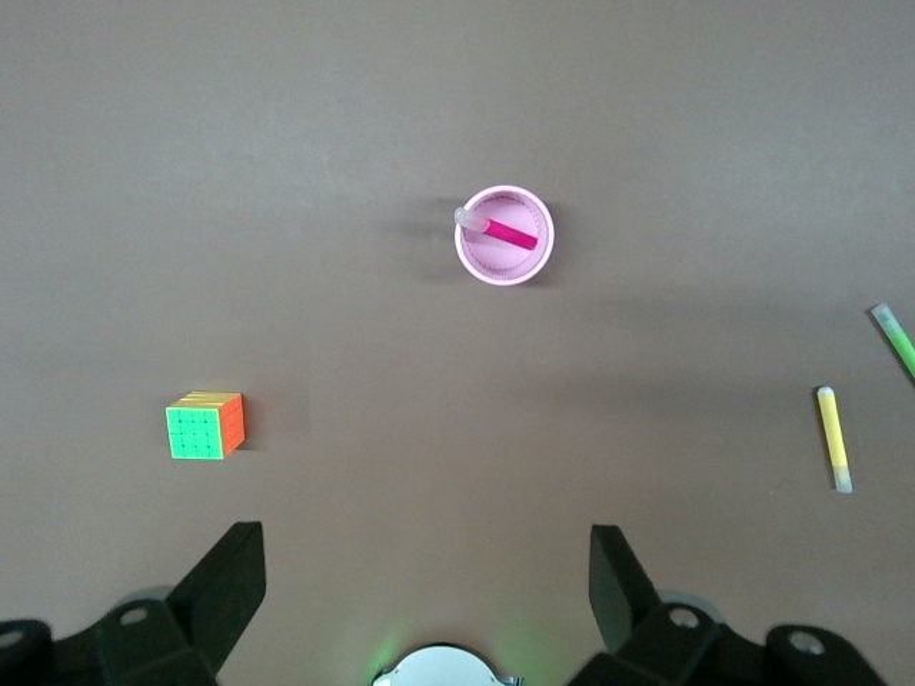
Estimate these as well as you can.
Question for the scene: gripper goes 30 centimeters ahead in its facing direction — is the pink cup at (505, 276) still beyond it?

Yes.

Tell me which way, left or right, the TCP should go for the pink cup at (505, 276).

Right.

